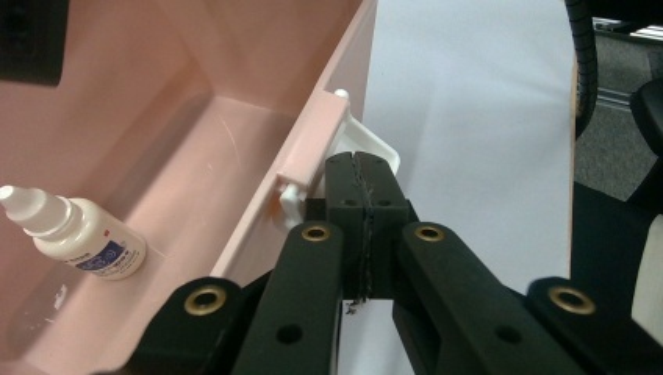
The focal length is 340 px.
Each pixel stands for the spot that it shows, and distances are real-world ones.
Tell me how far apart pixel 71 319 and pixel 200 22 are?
0.19 metres

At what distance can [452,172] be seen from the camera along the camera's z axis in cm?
23.6

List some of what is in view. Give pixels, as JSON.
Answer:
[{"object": "white latch", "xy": [368, 144]}]

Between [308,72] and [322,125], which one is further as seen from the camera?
[308,72]

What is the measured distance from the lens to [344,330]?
187 millimetres

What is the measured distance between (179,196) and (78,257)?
7.5 centimetres

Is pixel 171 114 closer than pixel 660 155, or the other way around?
pixel 171 114

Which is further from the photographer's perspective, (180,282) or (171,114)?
(171,114)

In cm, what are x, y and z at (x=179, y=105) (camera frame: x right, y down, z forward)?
(-12.0, -6.5, 26.5)

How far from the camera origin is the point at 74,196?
20.8 cm

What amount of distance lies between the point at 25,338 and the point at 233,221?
125mm

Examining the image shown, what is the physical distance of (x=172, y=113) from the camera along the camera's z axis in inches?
10.28

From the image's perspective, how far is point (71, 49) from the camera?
182mm

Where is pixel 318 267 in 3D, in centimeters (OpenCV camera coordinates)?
(-0.3, 1.5, 6.5)

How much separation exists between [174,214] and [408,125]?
0.18 meters

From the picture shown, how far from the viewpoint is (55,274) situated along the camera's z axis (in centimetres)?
20.2

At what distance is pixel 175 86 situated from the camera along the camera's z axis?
256mm

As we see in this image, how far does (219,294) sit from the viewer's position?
6.2 centimetres
